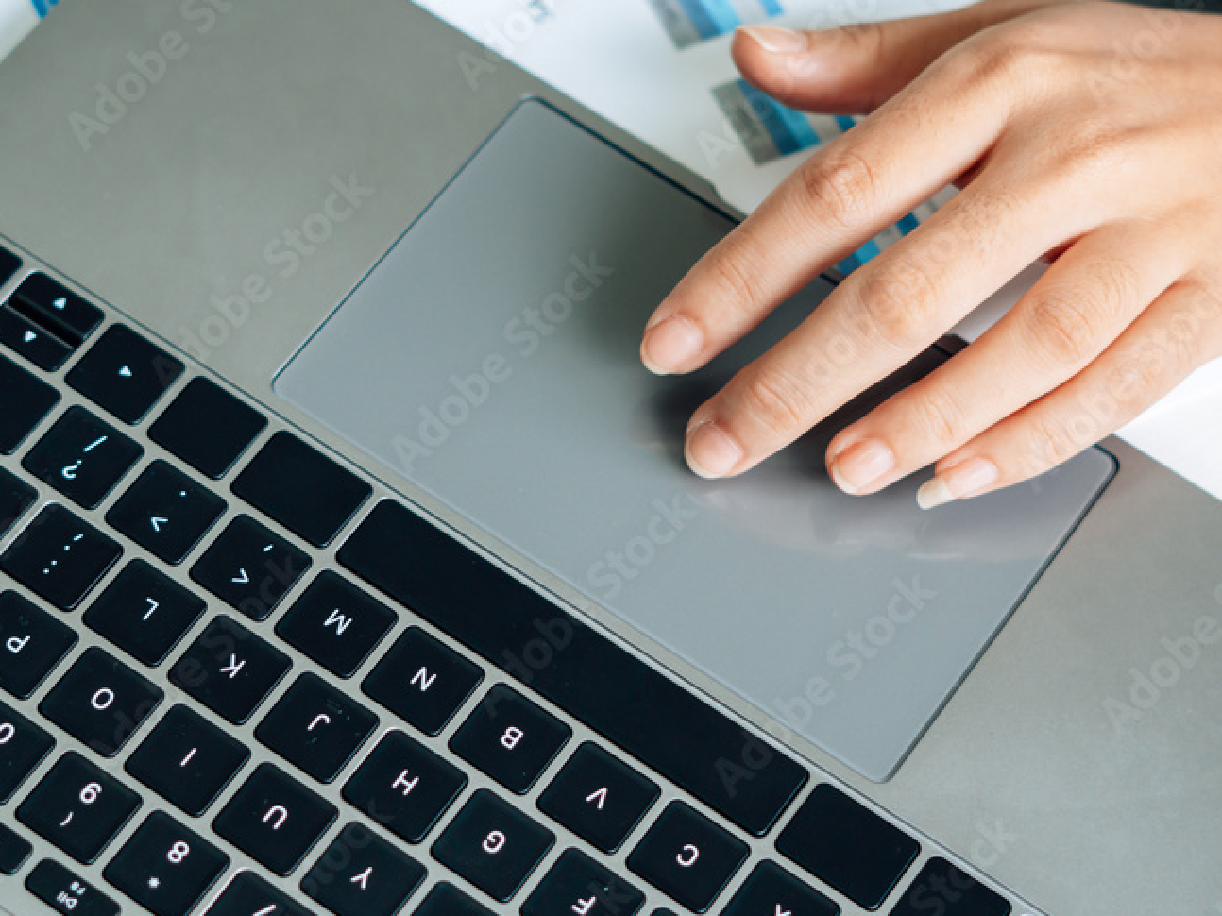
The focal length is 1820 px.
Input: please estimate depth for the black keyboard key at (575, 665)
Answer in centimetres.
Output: 33.1 centimetres.
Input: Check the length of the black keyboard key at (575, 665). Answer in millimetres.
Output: 92 millimetres.
